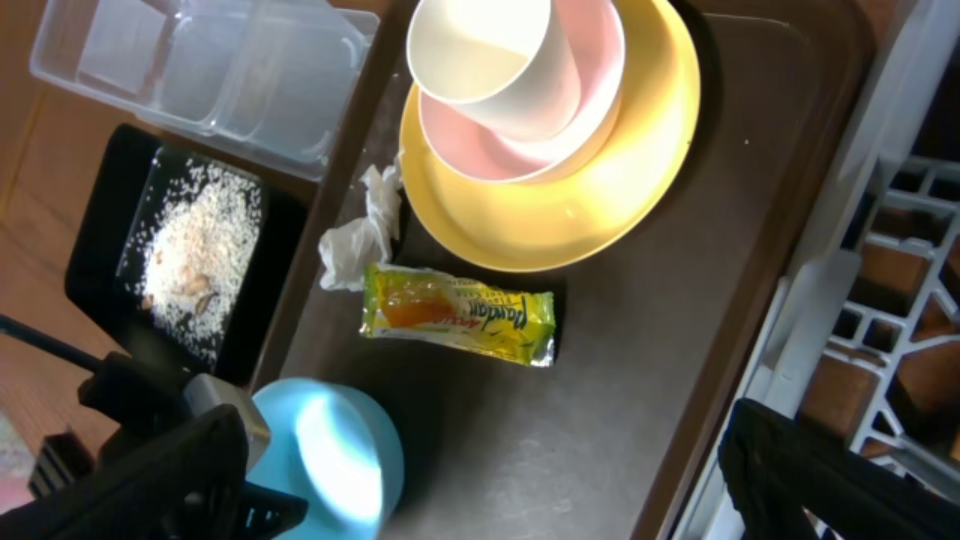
So the gripper opens to 0.02 metres. Is the green-and-yellow snack wrapper narrow enough for it?
no
For the green-and-yellow snack wrapper at (431, 306) to reach the location of the white cup at (488, 47), what distances along the camera's left/right, up/down and forward/back are needed? Use metres. Count right and down and forward as positive.
(0.034, -0.130, -0.081)
Considering only the image's vertical axis, to reach the plate at (521, 227), which way does the white cup need to move?
down
